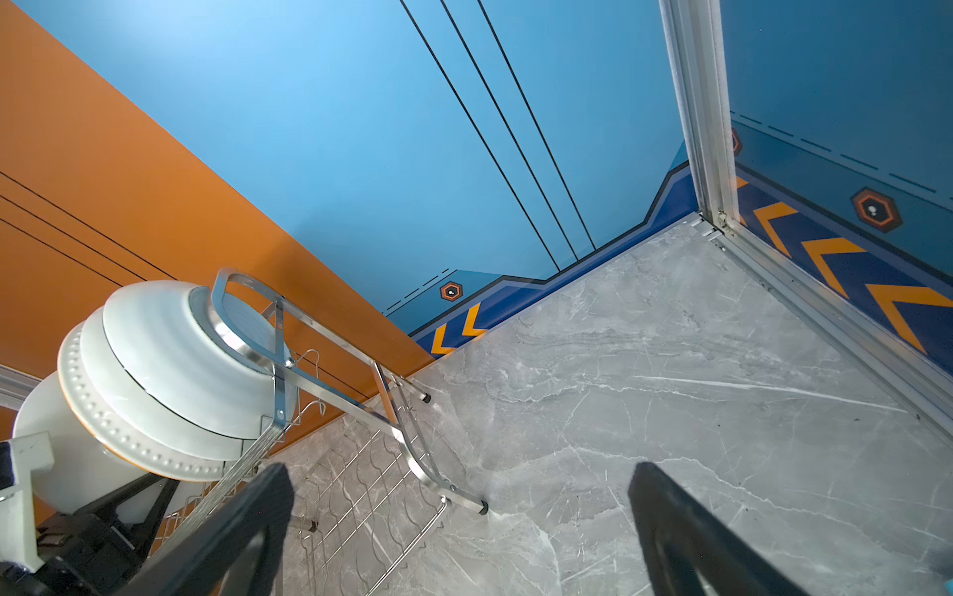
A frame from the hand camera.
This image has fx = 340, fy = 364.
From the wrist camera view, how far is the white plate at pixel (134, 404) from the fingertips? 30.9 centimetres.
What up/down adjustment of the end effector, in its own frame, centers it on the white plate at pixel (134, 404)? 10.6 centimetres down.
